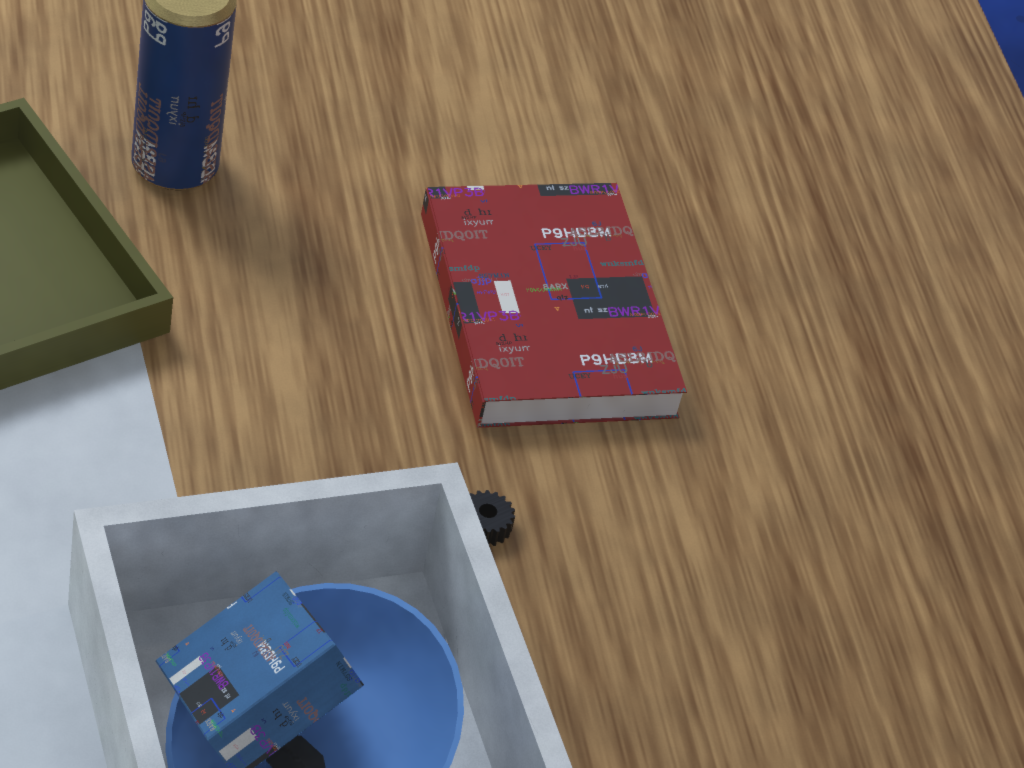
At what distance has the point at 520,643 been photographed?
1296mm

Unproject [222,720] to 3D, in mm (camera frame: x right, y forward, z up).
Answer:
(-132, 1207, -154)

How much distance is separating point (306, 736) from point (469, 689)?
0.339 feet

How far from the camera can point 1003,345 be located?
1613mm

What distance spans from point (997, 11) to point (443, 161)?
64.72 inches

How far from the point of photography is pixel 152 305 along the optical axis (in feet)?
4.856

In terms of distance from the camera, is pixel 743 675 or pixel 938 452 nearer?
pixel 743 675

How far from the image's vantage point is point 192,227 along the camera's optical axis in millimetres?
1570

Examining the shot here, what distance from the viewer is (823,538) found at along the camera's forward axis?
1.479m

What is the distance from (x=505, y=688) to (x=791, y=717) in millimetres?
179

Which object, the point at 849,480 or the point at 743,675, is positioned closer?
the point at 743,675

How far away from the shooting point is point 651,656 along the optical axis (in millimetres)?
1401

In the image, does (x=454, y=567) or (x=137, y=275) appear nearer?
(x=454, y=567)

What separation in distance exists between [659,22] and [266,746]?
728mm

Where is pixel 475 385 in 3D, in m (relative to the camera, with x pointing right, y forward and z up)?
(-0.021, 1.494, -0.001)

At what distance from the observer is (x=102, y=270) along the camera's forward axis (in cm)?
152.7

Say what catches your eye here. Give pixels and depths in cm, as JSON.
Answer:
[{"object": "box", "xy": [258, 674], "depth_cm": 122.1}, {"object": "book", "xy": [550, 305], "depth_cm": 154.0}]

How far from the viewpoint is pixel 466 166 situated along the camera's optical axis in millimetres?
1647
